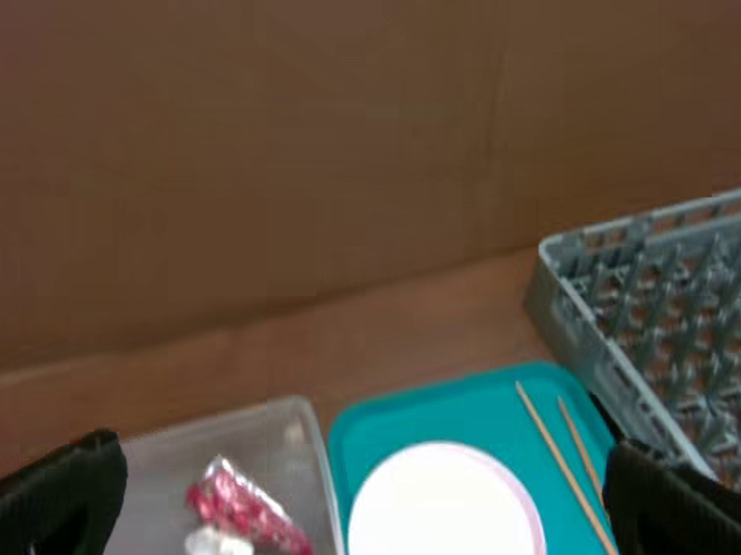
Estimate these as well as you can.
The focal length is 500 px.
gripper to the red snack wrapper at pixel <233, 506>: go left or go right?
Easy: left.
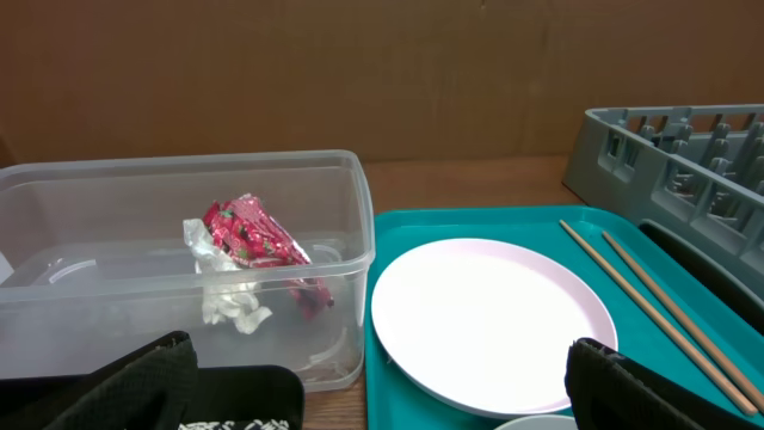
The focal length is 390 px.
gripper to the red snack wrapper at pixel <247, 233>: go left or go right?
Easy: left.
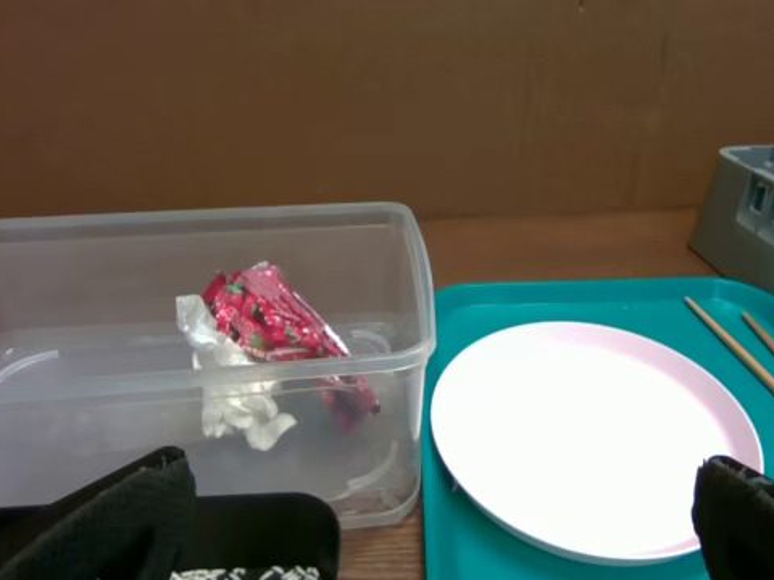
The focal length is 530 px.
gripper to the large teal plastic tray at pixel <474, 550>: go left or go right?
Easy: right.
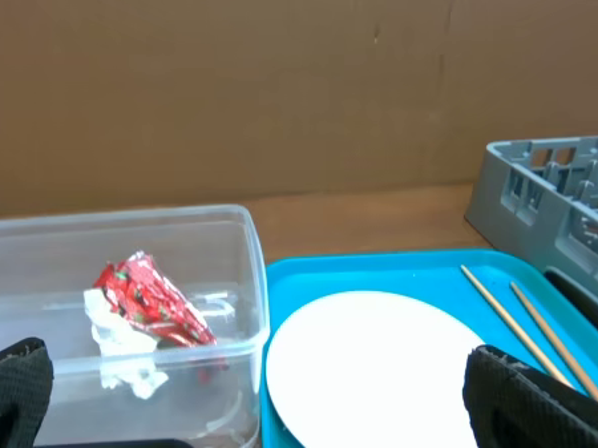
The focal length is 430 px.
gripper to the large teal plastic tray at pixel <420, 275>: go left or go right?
Easy: right.
